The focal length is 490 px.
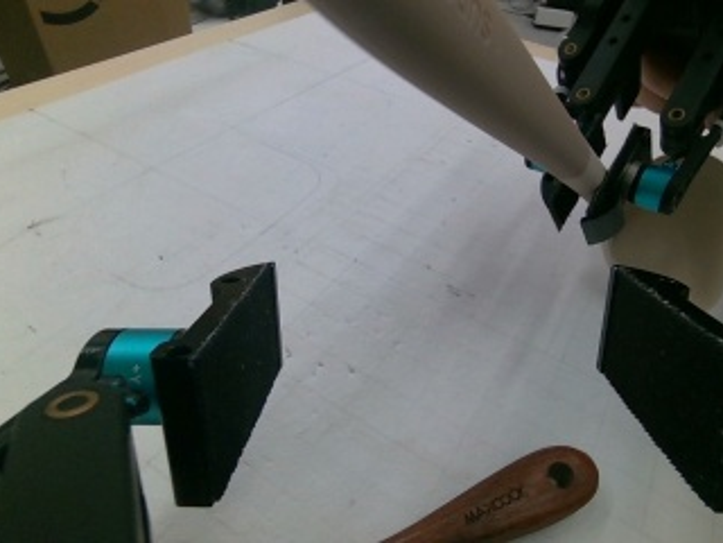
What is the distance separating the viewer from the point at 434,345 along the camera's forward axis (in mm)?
233

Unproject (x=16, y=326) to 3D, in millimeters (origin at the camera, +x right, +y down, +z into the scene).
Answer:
(-156, 25, 231)

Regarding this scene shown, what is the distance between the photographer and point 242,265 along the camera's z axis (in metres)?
0.266

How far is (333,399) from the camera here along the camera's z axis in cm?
21.0

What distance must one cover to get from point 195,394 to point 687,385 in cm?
7.5

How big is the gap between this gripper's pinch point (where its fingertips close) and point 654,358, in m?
0.046

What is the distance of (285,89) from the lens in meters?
0.425

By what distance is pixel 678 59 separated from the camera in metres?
0.199

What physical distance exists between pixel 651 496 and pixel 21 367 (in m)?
0.263

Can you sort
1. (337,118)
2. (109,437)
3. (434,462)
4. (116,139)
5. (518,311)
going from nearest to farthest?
1. (109,437)
2. (434,462)
3. (518,311)
4. (116,139)
5. (337,118)

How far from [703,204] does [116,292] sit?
0.941 ft

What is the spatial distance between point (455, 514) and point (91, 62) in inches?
70.15

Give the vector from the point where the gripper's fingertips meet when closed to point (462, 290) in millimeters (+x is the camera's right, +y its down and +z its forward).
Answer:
(37, 3, 147)

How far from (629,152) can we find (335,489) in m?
0.162

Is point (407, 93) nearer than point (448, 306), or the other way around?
point (448, 306)

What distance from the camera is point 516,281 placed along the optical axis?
266 millimetres

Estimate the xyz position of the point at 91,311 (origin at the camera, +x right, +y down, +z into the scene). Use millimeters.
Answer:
(-127, 19, 239)

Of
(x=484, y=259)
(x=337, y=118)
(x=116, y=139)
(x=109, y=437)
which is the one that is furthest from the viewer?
(x=337, y=118)

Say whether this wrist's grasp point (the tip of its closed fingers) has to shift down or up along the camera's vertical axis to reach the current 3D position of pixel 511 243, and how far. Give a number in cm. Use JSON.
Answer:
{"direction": "up", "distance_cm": 2.4}

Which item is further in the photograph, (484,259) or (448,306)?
(484,259)

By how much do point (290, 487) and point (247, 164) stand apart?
224 mm

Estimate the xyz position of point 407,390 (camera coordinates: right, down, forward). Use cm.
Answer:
(2.0, 5.2, 21.4)

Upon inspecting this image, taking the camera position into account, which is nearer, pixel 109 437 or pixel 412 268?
pixel 109 437

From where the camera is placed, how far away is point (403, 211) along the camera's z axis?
1.010ft

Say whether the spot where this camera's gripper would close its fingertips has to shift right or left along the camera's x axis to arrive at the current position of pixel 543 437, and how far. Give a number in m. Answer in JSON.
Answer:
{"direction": "right", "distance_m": 0.059}

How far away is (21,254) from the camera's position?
265mm

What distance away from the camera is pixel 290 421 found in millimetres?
202
